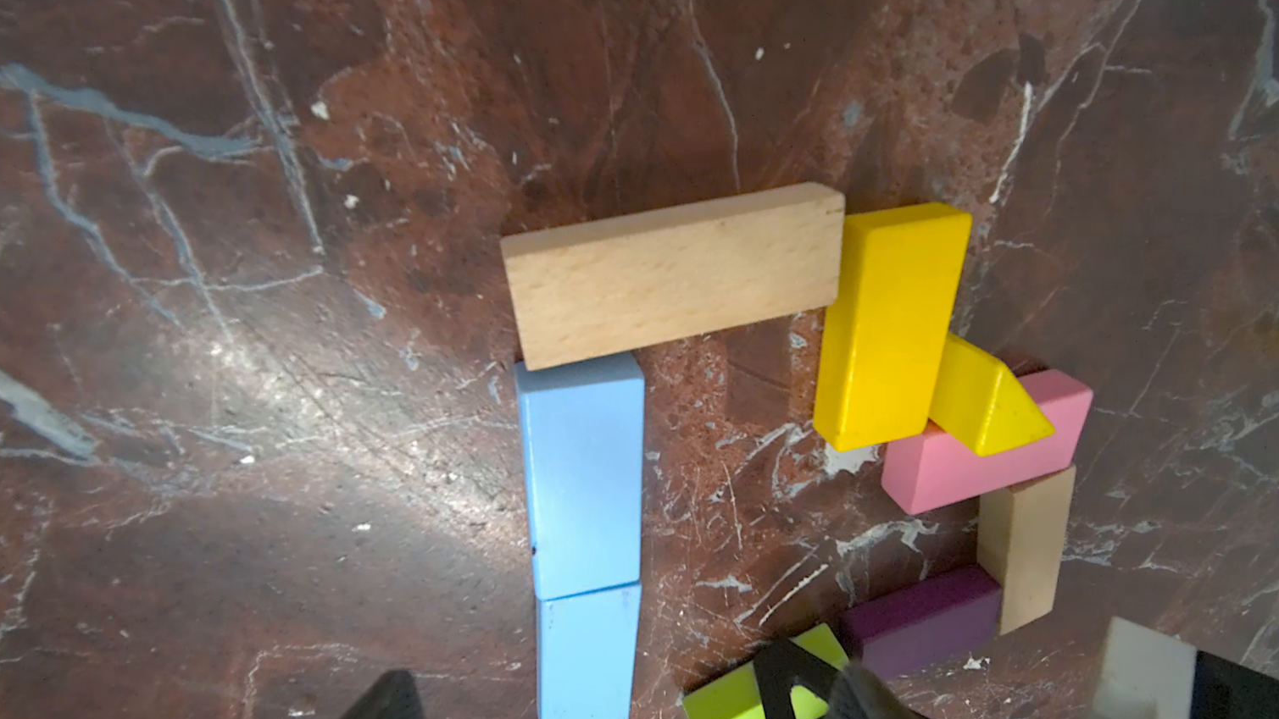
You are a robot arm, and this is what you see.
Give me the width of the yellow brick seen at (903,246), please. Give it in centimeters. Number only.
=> 3.3
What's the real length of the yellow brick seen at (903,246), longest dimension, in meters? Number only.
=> 0.061
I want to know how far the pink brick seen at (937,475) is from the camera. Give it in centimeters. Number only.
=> 17.5
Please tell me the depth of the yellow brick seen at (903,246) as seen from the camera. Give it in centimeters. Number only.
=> 13.6
